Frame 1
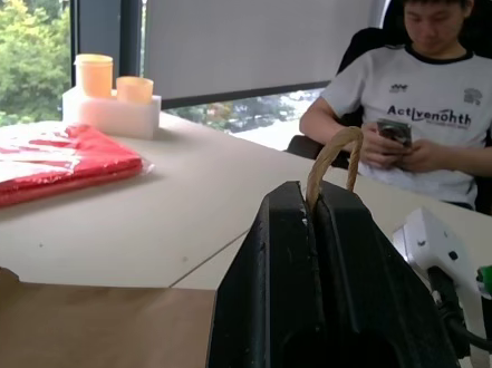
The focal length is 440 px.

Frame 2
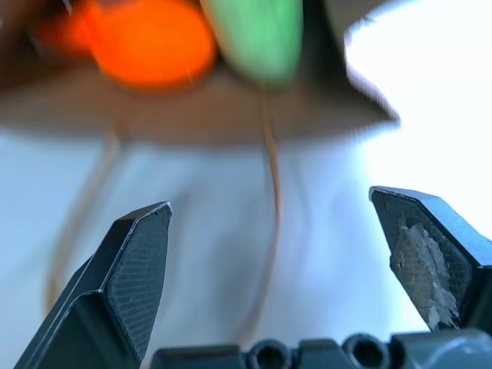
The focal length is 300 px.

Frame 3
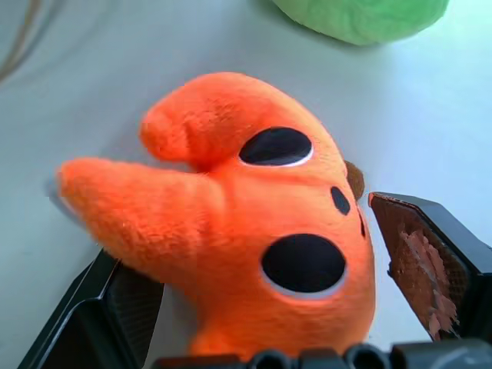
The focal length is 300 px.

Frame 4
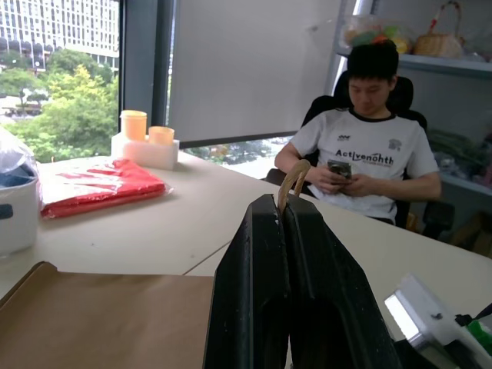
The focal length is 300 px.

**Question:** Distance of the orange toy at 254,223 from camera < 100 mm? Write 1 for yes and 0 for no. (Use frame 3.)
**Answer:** 1

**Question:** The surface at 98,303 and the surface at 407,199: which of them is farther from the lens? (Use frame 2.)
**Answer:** surface at 407,199

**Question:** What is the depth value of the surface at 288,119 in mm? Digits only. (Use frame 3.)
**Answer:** 84

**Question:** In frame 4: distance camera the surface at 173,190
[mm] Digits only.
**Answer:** 650

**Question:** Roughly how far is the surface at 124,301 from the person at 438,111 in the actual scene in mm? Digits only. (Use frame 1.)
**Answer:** 850

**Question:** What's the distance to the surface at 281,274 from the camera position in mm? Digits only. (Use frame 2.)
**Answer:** 117

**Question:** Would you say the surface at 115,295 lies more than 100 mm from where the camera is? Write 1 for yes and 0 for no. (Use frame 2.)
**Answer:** 0

